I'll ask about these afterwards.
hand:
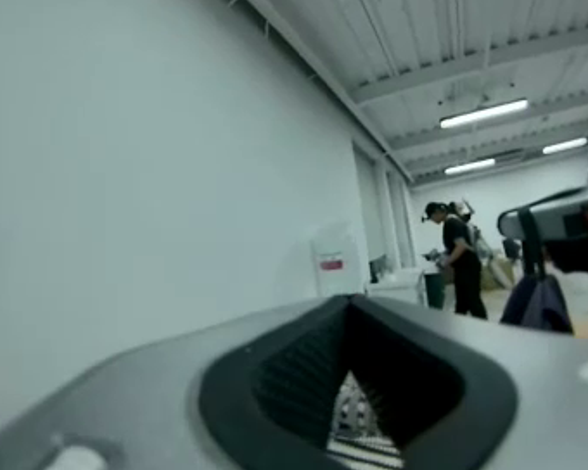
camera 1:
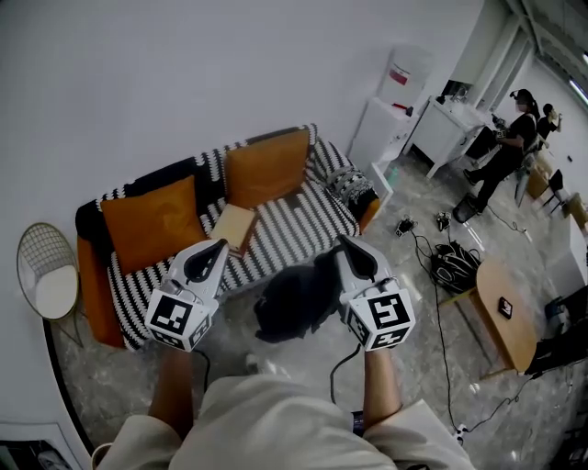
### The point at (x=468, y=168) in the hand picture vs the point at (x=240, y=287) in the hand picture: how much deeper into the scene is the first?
~9.0 ft

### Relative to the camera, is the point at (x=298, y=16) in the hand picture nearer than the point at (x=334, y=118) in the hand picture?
Yep

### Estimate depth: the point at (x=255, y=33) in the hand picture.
~5.4 ft

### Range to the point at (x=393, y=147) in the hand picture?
~13.4 ft

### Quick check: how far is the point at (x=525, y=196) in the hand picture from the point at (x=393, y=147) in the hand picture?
~9.3 ft

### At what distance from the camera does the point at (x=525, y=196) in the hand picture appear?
~12.5 ft

